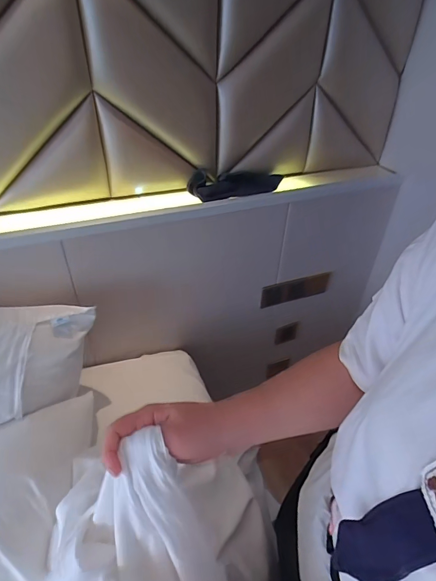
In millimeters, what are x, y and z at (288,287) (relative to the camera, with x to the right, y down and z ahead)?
(239, -9, 1227)

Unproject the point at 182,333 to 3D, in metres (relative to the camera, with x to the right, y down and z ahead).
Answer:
(-0.117, 0.138, 1.176)

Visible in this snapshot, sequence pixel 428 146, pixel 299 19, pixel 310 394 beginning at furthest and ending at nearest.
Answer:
1. pixel 428 146
2. pixel 299 19
3. pixel 310 394

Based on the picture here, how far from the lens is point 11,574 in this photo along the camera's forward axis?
1.988 feet

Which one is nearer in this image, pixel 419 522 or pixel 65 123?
pixel 419 522

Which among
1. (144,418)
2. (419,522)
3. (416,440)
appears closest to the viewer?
(419,522)

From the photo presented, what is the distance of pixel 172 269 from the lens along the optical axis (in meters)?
1.027

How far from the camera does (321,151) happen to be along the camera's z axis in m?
1.098

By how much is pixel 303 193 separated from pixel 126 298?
58.2 centimetres

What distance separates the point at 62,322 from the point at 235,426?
0.573 metres

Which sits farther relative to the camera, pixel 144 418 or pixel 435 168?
pixel 435 168

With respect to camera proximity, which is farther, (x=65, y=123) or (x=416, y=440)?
(x=65, y=123)

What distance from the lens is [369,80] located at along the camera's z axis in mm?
1034

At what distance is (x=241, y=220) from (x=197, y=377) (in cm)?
50.2

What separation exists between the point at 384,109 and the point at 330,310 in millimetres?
682

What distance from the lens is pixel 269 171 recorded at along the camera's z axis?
1052mm

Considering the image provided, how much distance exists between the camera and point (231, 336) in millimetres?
1258

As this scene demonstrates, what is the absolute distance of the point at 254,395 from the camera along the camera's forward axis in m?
0.395

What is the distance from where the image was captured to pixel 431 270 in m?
0.293

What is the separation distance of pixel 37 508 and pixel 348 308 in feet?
3.798

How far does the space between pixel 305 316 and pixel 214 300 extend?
39.5cm

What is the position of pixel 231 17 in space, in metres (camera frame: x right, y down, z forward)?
(0.032, -0.657, 0.876)

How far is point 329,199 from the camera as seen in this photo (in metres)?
1.072
